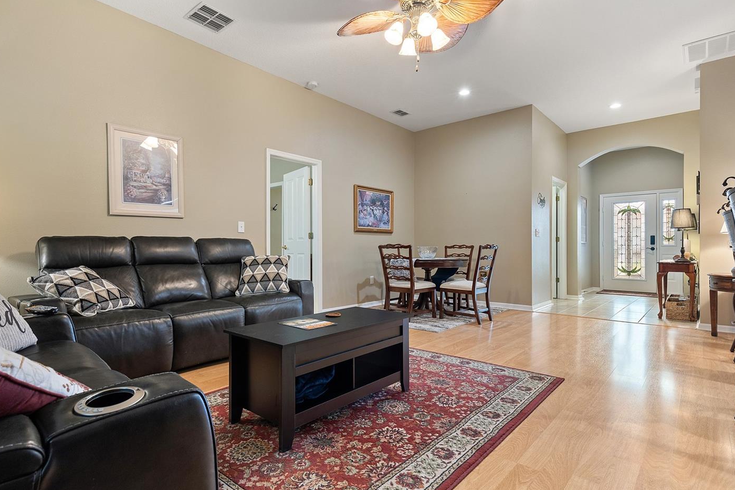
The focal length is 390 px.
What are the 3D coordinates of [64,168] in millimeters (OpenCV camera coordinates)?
(-2363, -598, 2965)

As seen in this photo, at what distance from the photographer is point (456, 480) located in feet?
5.05

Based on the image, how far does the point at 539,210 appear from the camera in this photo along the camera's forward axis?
585 cm

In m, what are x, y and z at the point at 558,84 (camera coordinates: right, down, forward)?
(2.31, -1.95, 4.84)

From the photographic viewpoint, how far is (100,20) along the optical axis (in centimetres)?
315

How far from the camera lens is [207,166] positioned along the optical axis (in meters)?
3.91

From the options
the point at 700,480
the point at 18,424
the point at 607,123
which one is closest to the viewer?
the point at 18,424

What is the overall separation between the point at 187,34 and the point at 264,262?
2280mm

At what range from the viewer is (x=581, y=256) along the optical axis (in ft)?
25.2

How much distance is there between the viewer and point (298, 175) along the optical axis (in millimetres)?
5278

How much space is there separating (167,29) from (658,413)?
185 inches

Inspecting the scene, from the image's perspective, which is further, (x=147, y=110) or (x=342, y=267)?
(x=342, y=267)

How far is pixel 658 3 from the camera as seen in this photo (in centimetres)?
325

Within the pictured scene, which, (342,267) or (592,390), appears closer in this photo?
(592,390)

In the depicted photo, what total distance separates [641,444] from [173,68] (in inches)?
173

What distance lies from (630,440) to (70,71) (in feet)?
14.3

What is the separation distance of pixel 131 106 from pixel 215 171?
92 centimetres

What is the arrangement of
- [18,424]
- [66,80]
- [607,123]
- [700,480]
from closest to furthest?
1. [18,424]
2. [700,480]
3. [66,80]
4. [607,123]

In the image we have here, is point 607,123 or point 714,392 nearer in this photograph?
point 714,392

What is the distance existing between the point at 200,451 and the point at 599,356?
3.30 m

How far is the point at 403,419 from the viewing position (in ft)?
6.75

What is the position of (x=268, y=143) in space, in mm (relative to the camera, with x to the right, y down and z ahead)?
(-1152, -1175, 4492)

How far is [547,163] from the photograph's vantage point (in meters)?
6.15
